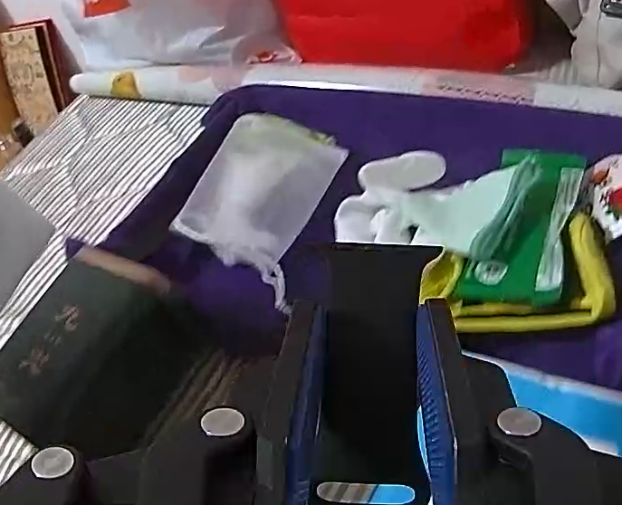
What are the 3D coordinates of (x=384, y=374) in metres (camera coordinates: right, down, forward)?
(0.016, 0.027, 0.120)

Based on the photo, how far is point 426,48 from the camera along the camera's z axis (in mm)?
449

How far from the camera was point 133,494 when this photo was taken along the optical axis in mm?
76

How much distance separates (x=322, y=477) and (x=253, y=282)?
0.23 meters

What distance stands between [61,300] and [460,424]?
10.84 inches

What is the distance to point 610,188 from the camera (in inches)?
11.78

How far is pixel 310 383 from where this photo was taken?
0.10 m

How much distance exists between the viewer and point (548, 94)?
352 millimetres

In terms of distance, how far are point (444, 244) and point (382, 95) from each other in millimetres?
161

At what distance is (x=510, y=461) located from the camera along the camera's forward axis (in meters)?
0.07

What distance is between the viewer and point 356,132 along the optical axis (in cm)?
41.1

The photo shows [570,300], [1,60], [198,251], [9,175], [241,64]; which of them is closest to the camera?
[570,300]

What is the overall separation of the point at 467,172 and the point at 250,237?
152 mm

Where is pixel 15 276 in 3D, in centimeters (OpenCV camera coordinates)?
(-13.3, 1.5, 22.7)

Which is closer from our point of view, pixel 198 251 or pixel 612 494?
pixel 612 494

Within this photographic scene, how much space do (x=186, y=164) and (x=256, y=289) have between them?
0.13m

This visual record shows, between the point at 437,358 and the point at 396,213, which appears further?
the point at 396,213

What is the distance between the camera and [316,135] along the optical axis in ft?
1.32

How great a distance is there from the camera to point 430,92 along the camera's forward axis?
0.39m

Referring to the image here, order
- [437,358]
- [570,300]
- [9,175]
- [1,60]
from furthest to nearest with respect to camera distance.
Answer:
[1,60] > [9,175] > [570,300] > [437,358]

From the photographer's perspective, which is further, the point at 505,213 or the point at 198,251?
the point at 198,251

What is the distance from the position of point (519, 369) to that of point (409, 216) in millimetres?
119

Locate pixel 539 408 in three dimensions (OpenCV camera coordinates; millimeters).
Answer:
(86, 63, 197)
